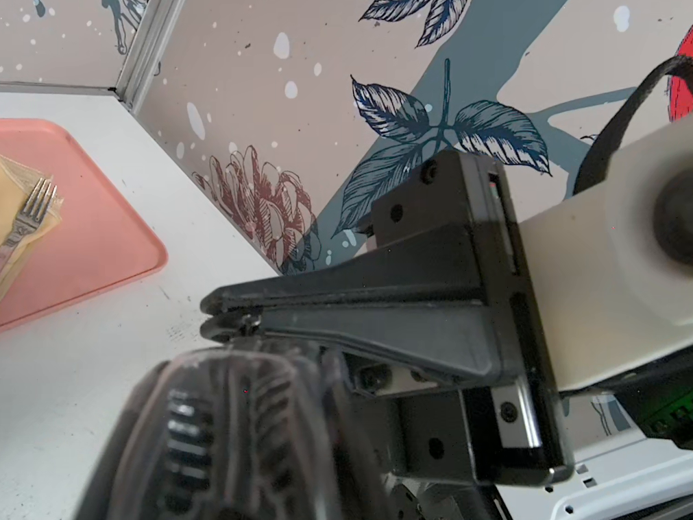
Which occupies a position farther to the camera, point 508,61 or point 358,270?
point 508,61

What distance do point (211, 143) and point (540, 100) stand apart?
501 mm

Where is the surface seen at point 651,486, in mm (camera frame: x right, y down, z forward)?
(234, 169, 417)

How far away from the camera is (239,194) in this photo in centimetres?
81.2

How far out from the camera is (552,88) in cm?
62.1

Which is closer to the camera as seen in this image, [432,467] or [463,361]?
[463,361]

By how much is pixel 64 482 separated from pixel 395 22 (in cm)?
63.5

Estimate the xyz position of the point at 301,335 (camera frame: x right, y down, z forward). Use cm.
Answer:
(-1.3, 1.9, 12.3)

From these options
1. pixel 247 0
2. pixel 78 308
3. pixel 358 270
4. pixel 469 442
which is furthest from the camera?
pixel 247 0

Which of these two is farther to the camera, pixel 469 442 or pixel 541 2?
pixel 541 2

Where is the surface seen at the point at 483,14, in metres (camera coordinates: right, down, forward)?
(0.157, -0.278, 0.625)

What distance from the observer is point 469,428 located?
0.16 metres

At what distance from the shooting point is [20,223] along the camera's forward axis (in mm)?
432

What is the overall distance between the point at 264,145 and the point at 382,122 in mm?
200

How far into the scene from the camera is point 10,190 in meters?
0.45

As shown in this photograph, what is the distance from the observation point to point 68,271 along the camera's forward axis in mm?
449

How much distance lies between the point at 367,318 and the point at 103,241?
0.48m

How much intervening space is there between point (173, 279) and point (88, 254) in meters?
0.11

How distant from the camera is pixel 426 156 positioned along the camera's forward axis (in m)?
0.69

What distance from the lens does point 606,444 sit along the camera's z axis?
0.44m

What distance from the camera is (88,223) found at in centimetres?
51.6

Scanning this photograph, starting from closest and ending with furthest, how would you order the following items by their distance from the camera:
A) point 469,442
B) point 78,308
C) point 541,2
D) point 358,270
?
1. point 358,270
2. point 469,442
3. point 78,308
4. point 541,2

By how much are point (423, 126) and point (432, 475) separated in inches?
22.47
